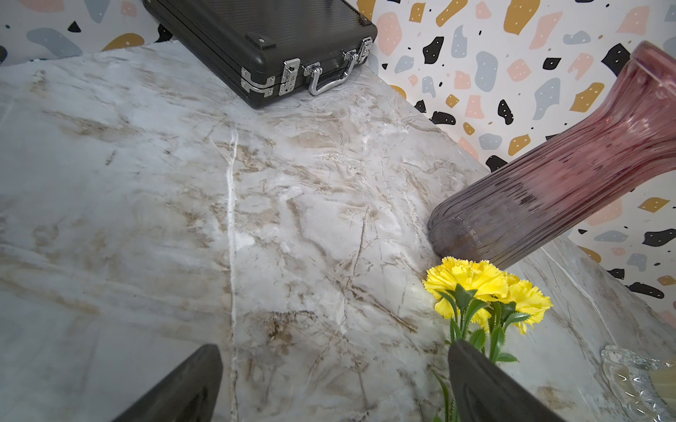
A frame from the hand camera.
Tell me the gap between the fingertips and the purple vase near (548, 197). Reply in plain English.
About 23.6 cm straight-line.
